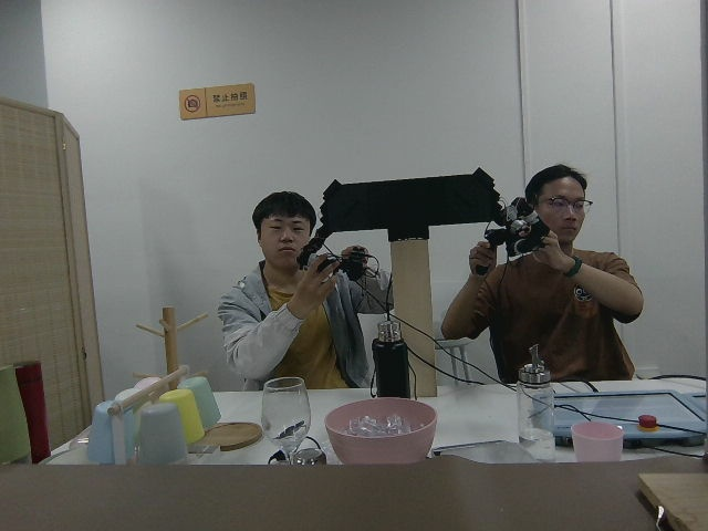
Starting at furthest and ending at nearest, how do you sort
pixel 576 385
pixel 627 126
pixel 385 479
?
pixel 627 126, pixel 576 385, pixel 385 479

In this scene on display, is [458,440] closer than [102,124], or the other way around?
[458,440]

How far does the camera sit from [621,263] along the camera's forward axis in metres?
1.618

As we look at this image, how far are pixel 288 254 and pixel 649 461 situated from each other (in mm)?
1125

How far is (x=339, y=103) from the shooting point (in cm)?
261.1

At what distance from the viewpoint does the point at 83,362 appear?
6.400 feet

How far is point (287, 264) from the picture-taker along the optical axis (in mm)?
1581

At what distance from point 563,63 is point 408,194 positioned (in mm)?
1706

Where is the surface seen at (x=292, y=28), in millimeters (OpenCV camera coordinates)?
(-316, -1225, 2622)

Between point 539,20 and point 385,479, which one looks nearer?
point 385,479

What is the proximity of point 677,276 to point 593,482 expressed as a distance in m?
2.255

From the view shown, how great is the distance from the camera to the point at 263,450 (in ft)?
3.338

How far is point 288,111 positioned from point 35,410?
6.701 ft

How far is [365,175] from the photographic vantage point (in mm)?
2611

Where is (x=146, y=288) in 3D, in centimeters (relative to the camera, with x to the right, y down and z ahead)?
(-111.0, 10.6, 274.8)

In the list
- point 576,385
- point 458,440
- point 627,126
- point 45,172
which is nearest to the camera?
point 458,440

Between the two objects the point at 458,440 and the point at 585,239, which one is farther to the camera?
the point at 585,239

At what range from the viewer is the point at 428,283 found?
1.273 meters

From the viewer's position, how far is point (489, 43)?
8.267 ft

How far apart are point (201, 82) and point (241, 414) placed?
79.57 inches

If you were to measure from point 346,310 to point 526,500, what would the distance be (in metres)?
1.048

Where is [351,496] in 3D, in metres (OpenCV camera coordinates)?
(-0.004, 0.271, 0.611)

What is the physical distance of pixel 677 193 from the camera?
2.434 meters
